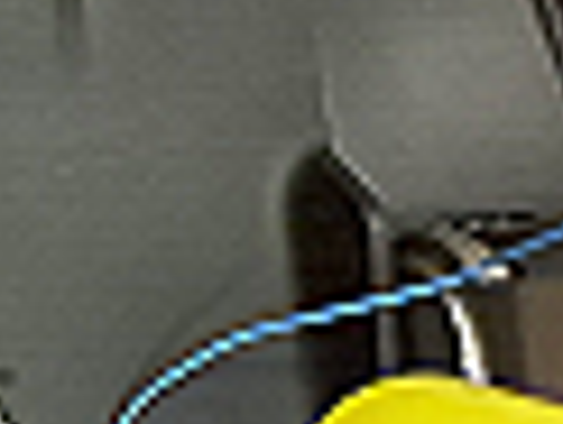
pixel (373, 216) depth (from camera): 44.2 centimetres
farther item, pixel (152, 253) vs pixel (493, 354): Pixel (152, 253)
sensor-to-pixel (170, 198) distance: 42.6 centimetres
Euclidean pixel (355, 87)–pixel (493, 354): 20.2 centimetres
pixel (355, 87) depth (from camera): 49.7 centimetres
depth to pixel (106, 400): 38.9 centimetres
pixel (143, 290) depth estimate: 40.9 centimetres
